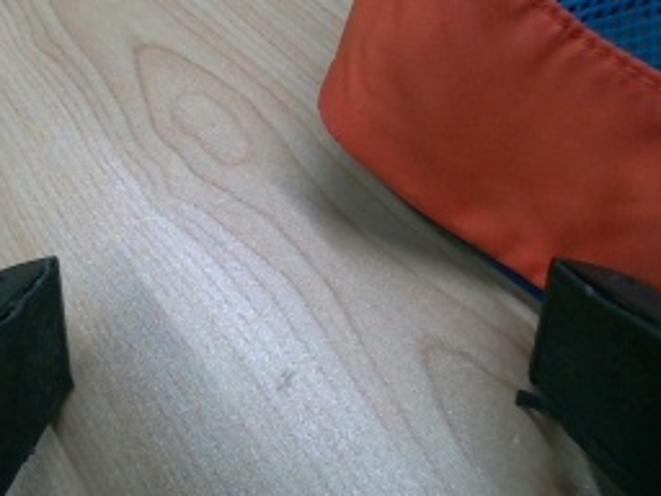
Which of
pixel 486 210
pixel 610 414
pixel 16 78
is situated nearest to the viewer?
pixel 610 414

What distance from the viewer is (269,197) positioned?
0.117 metres

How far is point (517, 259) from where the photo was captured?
0.105 m

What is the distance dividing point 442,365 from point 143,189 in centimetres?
6.9

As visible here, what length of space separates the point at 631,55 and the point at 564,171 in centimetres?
1.9

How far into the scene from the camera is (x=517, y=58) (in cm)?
9.2

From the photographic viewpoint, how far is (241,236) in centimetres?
11.2

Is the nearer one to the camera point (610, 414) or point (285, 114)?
point (610, 414)

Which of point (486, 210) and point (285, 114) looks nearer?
point (486, 210)

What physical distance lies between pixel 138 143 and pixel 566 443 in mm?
101

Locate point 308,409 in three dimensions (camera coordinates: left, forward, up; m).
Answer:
(0.004, 0.096, -0.028)

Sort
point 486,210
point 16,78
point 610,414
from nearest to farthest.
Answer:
point 610,414 → point 486,210 → point 16,78

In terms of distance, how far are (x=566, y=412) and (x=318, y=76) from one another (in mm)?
90

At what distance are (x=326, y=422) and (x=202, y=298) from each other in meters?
0.032

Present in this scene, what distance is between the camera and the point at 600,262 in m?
0.098

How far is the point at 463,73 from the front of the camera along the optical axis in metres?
0.093

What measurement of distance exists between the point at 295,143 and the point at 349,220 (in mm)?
23

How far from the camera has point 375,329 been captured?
10.5cm

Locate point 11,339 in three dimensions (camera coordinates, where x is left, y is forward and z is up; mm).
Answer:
(41, 67, -12)

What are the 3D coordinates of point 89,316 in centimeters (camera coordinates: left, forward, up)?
(4.5, 9.9, -1.3)

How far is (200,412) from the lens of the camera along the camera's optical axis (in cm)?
9.4

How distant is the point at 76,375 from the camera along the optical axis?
0.094 m

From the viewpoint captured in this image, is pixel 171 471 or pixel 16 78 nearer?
pixel 171 471
